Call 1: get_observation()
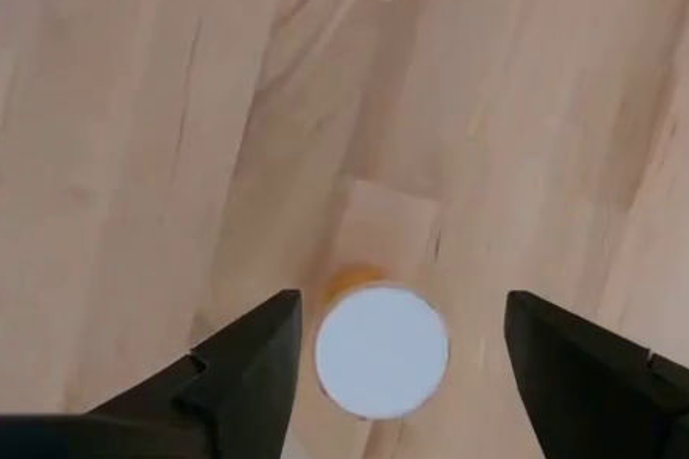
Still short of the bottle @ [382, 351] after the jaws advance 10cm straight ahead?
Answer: no
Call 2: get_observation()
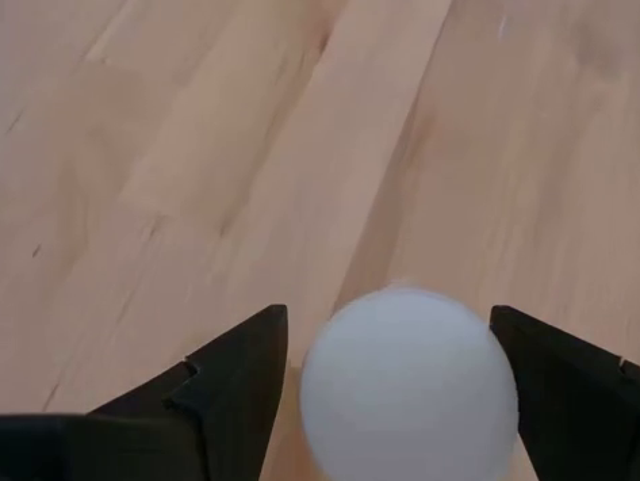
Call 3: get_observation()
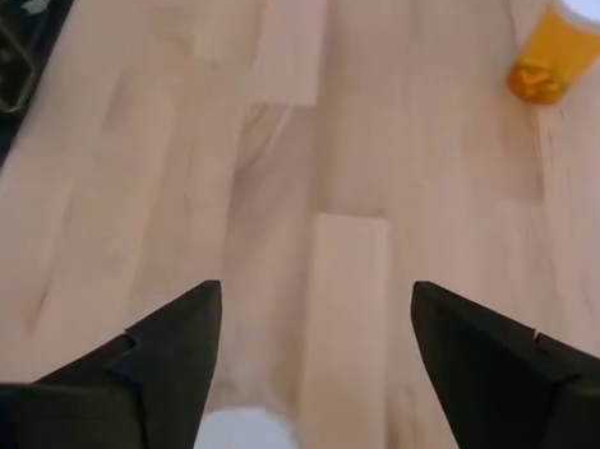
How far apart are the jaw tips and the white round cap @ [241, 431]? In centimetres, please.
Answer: 12.2
